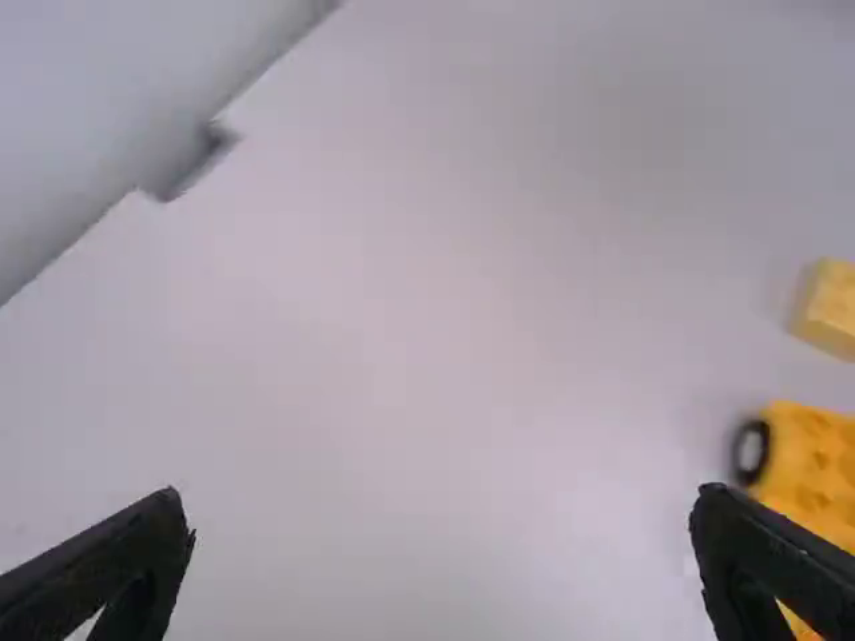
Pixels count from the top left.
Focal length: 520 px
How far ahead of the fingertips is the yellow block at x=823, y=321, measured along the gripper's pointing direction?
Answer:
About 14.1 centimeters.
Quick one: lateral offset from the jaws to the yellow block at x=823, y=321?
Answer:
17.4 centimeters to the right.
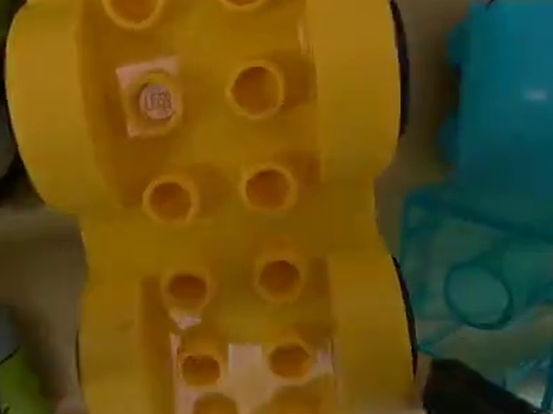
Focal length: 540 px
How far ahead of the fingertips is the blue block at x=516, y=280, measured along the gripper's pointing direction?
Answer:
About 0.8 centimeters.
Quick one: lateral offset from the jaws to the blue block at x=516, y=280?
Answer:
5.3 centimeters to the right.
